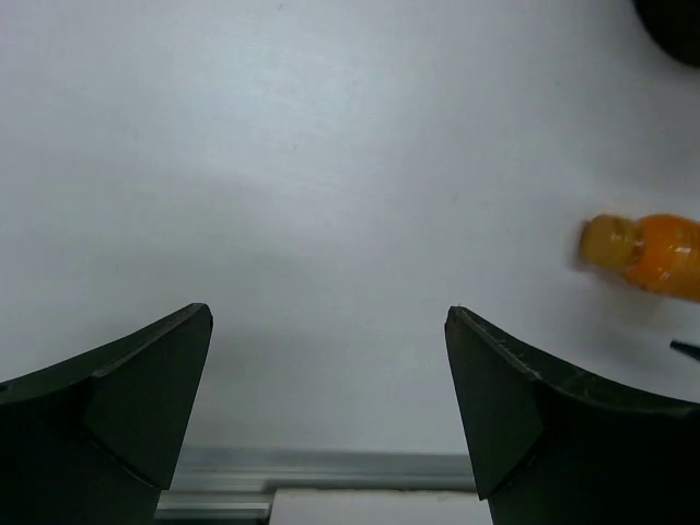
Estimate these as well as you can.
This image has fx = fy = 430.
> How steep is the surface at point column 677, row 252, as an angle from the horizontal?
25°
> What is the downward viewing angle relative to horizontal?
72°
